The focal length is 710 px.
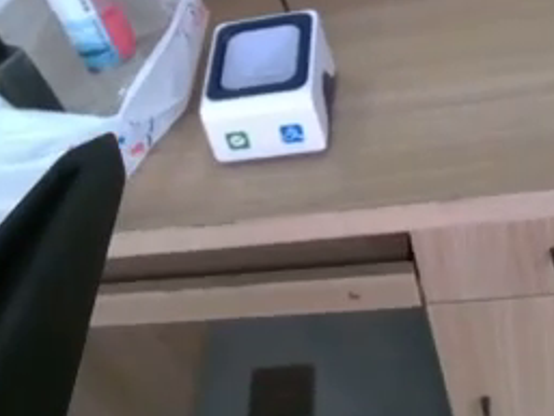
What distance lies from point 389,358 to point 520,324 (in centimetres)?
56.6

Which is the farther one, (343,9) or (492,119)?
(343,9)

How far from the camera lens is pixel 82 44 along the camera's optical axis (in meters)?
0.635

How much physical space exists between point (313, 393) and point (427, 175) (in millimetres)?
739

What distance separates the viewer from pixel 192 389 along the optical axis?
49.63 inches

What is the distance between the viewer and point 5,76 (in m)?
0.601

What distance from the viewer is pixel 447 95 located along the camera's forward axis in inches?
22.38

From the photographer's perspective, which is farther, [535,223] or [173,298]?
[173,298]

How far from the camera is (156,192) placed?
1.950ft

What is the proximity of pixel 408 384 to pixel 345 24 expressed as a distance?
2.193 feet

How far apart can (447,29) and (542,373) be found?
14.18 inches

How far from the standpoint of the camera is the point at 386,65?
0.615 m

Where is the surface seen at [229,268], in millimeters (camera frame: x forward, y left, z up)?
(652, 41, -55)

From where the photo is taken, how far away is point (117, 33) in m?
0.638

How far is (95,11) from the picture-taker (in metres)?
0.615

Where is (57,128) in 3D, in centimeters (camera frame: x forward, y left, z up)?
(53.3, 16.1, 6.0)

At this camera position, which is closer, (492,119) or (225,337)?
(492,119)

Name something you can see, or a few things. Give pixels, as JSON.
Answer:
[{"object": "bag", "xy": [7, 106]}]
